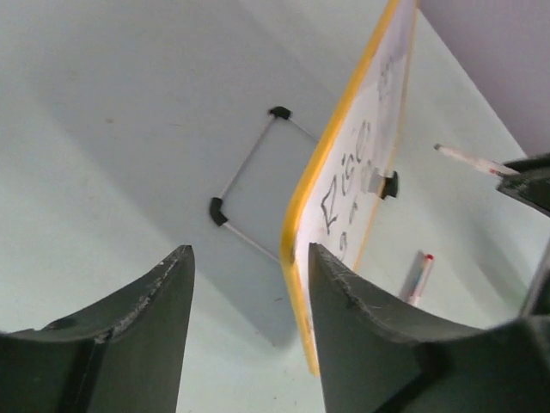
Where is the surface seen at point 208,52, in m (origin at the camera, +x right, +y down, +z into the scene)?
(-0.070, -0.162, 0.384)

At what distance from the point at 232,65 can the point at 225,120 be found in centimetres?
7.1

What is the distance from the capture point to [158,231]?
296 millimetres

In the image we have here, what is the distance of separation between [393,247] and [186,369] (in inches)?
10.29

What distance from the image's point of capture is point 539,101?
63.8 centimetres

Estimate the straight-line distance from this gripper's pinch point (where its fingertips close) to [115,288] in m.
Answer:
0.165

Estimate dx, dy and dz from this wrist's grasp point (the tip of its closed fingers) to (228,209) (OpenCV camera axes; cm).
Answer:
(-3.3, -1.7, 18.6)

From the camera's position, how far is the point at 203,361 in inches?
11.03

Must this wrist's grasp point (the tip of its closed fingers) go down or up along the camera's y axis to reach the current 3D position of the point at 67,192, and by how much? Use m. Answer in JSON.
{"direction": "up", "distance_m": 0.030}

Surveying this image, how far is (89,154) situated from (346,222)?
20.7 cm

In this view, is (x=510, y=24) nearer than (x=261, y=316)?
No

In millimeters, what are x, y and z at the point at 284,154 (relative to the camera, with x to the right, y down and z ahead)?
(9, -54, 389)

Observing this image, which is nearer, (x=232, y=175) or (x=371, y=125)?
(x=371, y=125)

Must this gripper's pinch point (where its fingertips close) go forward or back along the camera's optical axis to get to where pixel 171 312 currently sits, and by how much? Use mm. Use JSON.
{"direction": "back", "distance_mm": 43}

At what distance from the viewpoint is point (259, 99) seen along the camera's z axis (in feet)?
1.303

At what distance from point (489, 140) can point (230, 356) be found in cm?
54.8

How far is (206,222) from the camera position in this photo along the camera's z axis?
1.050 ft

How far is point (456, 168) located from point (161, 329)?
0.538 metres

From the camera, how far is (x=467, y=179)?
0.545 m

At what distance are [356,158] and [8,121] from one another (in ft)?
0.840

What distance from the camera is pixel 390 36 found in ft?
0.812

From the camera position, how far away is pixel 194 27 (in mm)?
386

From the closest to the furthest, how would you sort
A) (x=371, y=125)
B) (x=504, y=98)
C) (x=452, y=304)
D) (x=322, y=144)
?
1. (x=322, y=144)
2. (x=371, y=125)
3. (x=452, y=304)
4. (x=504, y=98)

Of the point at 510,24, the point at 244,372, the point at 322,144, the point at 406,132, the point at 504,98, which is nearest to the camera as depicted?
the point at 322,144

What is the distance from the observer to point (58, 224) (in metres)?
0.261

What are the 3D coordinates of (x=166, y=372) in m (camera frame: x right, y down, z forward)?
(-0.030, 0.046, 0.101)
